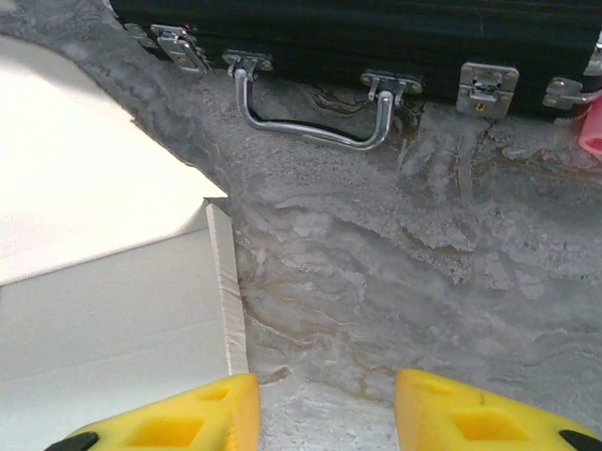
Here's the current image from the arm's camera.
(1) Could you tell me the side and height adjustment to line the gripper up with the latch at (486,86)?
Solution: 81 mm to the right, 59 mm up
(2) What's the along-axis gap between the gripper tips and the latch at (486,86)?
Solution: around 139 mm
